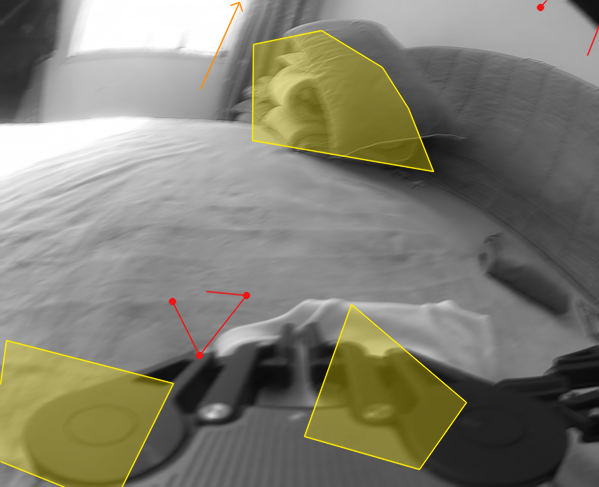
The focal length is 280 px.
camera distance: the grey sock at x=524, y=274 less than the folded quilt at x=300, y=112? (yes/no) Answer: Yes
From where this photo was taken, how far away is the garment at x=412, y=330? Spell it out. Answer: One hundred seventy millimetres
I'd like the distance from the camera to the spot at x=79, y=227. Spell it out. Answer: Two hundred twenty-nine millimetres
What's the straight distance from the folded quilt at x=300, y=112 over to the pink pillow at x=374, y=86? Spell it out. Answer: Two hundred seventy-five millimetres
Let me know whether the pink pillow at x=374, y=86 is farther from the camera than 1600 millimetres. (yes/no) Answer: No
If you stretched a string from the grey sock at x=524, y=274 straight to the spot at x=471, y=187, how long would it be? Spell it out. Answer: Five hundred fifty-nine millimetres
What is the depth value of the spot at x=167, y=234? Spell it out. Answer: Two hundred sixty-two millimetres
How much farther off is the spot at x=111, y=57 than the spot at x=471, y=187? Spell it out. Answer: Five hundred ninety-eight millimetres
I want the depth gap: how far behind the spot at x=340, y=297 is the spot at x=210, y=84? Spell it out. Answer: One thousand six hundred thirty-three millimetres
